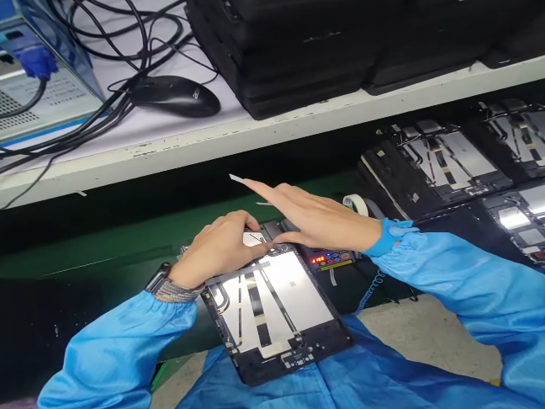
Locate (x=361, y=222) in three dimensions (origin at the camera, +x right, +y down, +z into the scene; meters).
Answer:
(0.101, 0.028, 0.303)

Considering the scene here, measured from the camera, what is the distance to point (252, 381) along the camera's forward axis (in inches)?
10.71

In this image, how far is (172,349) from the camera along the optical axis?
2.060ft

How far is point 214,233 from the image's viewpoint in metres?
0.299

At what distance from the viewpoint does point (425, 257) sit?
0.912 feet

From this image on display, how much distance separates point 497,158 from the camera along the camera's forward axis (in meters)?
0.538

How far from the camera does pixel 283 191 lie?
1.058 ft

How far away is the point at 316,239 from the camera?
12.00 inches

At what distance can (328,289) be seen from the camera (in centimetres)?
64.7

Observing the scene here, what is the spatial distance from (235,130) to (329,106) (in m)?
0.129

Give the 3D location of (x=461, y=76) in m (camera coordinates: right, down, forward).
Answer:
(0.246, -0.217, 0.391)

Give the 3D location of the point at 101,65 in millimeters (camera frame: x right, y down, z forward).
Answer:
(-263, -276, 447)

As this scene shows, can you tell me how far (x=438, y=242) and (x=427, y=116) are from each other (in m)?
0.436

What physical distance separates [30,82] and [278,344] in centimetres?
50.8

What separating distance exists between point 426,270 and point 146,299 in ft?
1.005

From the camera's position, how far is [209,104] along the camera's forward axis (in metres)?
0.375

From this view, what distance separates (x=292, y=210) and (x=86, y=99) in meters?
0.340
